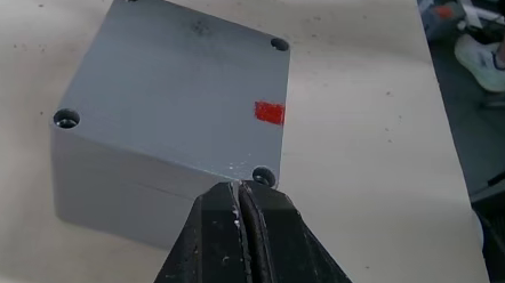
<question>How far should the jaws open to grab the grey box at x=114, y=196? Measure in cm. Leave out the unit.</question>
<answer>7.1</answer>
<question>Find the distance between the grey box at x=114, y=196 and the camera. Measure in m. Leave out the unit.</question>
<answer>0.153</answer>
